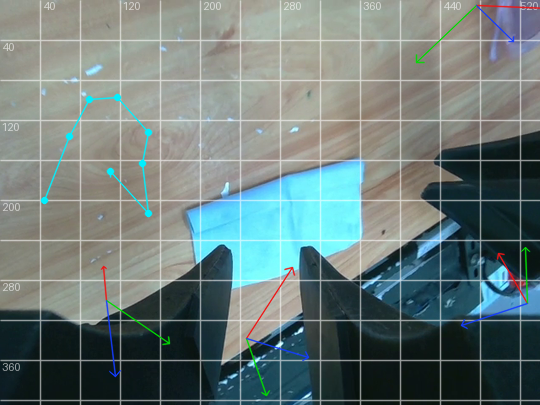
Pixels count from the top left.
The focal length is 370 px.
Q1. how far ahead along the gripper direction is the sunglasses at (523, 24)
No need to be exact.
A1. 9 in.

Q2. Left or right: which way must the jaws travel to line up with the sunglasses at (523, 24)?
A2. Right.

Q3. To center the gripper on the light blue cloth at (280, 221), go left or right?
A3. Right.

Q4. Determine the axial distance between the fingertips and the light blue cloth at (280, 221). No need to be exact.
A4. 3 in.

